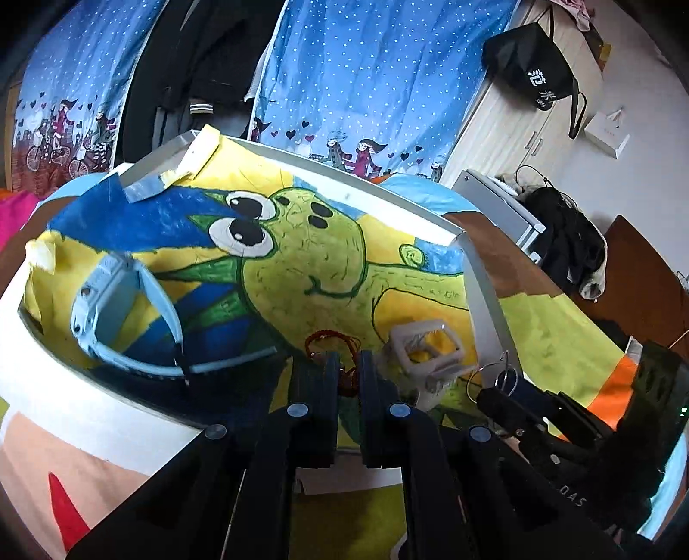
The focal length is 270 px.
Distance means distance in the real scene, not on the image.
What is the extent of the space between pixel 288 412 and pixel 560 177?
1.613 meters

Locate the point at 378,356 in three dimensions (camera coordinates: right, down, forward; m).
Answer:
(0.021, 0.043, 0.166)

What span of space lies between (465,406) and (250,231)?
22.2 centimetres

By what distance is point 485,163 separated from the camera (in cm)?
87.4

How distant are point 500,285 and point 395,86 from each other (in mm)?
651

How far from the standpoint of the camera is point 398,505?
0.406ft

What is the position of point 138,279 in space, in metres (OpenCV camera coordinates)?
(-0.112, -0.006, 0.110)

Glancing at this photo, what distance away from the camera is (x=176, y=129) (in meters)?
0.591

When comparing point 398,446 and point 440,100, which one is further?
point 440,100

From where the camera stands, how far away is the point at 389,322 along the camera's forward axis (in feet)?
0.667

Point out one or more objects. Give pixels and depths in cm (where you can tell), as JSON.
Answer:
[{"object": "red string bracelet", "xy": [330, 340]}, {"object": "tray", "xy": [482, 284], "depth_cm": 26.1}]

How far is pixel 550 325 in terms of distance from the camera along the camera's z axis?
1.084 ft

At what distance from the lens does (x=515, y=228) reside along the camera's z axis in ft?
2.176

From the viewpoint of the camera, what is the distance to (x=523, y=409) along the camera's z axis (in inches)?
4.95

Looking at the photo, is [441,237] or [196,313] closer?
[196,313]

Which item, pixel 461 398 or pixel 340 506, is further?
pixel 461 398

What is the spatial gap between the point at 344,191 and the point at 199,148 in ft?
0.537

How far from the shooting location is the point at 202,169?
0.213m
